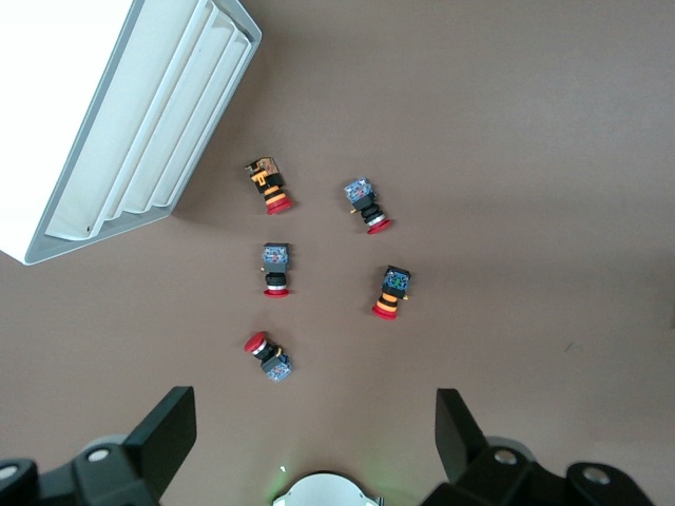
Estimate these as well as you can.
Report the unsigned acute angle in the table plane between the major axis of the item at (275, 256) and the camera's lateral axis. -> 88 degrees.
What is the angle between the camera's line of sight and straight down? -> 14 degrees.
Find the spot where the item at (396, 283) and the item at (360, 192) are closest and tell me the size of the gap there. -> 56 mm.
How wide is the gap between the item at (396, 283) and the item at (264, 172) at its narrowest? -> 167 mm.
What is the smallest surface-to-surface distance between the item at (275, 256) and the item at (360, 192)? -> 105 mm.
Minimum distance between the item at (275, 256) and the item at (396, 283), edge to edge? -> 129 mm.
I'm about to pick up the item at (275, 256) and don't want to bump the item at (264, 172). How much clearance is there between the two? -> 46 mm.
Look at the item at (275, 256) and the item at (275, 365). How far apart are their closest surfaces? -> 60 mm.
